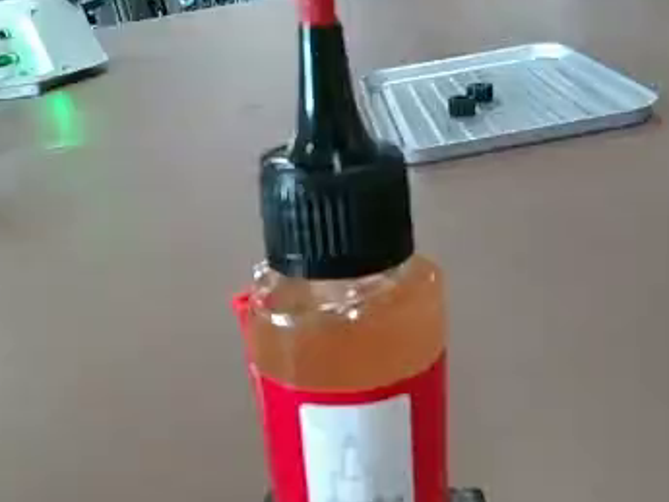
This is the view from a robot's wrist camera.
Find the distance between the point at (295, 442) and the camera. Answer: 11.3 centimetres
depth from camera for the point at (464, 293) Answer: 33.8 centimetres
Any idea how far the point at (526, 62) is from the oil bottle located at (348, 429)? Answer: 64.7 centimetres
I'd like the distance from the camera to the point at (427, 382). Answer: 11.2 centimetres
